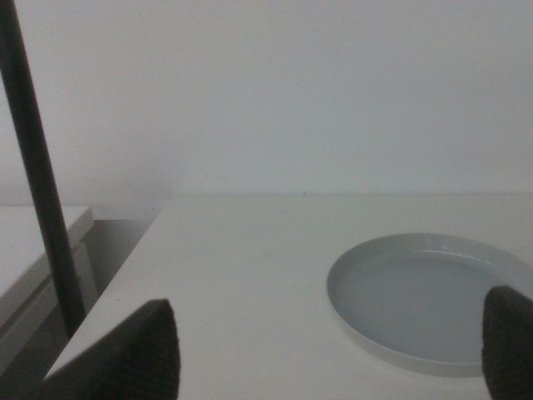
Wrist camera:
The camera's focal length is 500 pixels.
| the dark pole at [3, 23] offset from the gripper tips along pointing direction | 26.9 cm |
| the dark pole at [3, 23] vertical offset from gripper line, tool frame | up: 5.6 cm |
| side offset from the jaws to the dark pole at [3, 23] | left: 21.9 cm |
